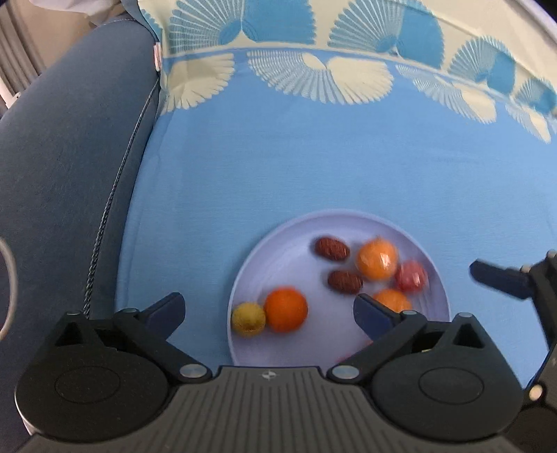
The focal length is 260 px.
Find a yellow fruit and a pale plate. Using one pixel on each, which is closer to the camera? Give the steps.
Yellow fruit: pixel (248, 319), depth ~ 18.7 cm
Pale plate: pixel (265, 265), depth ~ 22.1 cm
Compare the depths: 18.7 < 22.1
Answer: yellow fruit
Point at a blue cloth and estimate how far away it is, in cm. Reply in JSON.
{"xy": [279, 157], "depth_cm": 30.2}
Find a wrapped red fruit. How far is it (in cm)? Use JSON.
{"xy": [412, 275], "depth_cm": 20.1}
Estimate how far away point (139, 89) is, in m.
0.298
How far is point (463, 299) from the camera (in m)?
0.209
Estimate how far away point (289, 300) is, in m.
0.193
